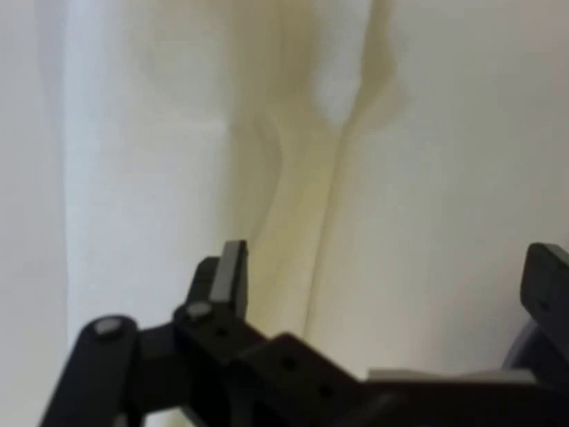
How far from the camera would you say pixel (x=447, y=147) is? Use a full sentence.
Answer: Looking through the camera, pixel (x=447, y=147) is about 11.9 in away.
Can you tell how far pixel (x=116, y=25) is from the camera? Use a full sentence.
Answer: The range from the camera to pixel (x=116, y=25) is 9.4 in.
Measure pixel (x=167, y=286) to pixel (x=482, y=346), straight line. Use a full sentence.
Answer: Measured in 3D, the distance from pixel (x=167, y=286) to pixel (x=482, y=346) is 9.2 in.
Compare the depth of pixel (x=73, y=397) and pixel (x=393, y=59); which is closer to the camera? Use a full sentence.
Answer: Looking at pixel (x=73, y=397) and pixel (x=393, y=59), what sits nearer the lens is pixel (x=73, y=397).
